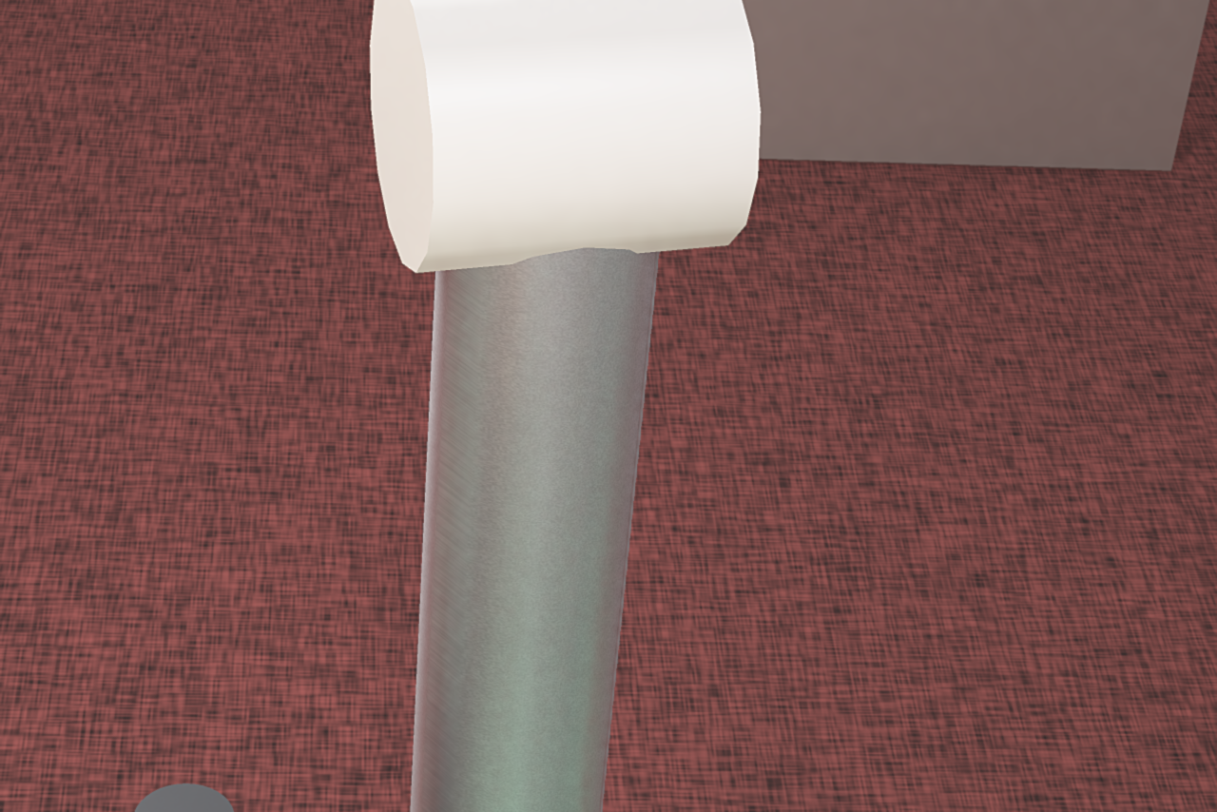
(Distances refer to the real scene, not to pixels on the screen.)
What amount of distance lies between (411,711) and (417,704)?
1.394 meters

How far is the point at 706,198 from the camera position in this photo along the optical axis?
0.715 metres

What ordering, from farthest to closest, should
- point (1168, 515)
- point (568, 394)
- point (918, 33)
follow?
1. point (918, 33)
2. point (1168, 515)
3. point (568, 394)

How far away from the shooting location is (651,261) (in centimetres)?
74.5

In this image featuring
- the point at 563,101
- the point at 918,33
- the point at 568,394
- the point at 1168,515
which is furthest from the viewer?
the point at 918,33

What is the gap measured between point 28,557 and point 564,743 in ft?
5.199

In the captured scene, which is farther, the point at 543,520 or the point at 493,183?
the point at 543,520

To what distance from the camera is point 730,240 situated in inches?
29.04

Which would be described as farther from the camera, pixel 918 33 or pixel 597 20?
pixel 918 33

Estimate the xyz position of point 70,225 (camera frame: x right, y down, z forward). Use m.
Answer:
(-0.516, -0.173, 2.743)

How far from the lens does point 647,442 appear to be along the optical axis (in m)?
2.534

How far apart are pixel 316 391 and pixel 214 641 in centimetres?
34.8

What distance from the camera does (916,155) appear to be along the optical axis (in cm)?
294.2

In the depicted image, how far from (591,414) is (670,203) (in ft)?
0.237

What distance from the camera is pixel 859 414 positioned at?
2.592 m

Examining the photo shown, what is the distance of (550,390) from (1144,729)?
5.289ft

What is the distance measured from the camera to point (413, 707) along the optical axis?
223.3 centimetres

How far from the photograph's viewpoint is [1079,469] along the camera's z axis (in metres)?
2.550

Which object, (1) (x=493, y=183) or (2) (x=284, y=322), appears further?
(2) (x=284, y=322)

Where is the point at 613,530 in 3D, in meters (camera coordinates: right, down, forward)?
(0.001, 0.034, 0.792)

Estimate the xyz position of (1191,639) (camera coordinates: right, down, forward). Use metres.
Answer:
(0.484, 0.194, 2.371)

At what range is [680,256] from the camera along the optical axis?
278.0 cm

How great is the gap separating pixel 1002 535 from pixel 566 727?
1.676 m
